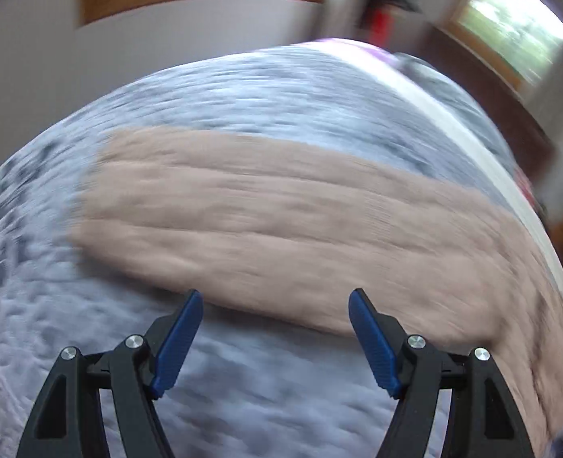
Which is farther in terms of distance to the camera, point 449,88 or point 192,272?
point 449,88

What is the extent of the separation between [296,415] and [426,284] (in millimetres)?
145

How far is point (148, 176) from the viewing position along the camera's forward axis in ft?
0.55

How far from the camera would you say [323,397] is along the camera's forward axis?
0.14m

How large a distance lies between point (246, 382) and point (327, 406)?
0.06 m

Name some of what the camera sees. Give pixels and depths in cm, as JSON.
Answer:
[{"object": "grey bedspread", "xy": [234, 410], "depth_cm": 12.4}]

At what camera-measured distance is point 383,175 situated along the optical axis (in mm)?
231

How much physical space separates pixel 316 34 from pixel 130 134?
65.84 inches

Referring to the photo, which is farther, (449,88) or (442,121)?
(449,88)

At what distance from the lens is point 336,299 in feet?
0.53

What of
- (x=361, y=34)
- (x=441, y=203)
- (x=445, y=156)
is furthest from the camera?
(x=361, y=34)

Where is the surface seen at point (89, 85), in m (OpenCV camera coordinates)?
(-0.710, -0.538, 0.584)

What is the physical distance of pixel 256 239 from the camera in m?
0.17

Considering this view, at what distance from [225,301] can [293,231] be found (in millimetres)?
68

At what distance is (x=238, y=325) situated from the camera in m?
0.15

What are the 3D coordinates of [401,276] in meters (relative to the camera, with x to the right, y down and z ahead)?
(0.097, 0.038, 0.179)

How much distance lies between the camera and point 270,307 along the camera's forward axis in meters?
0.15

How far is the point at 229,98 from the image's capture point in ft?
0.85
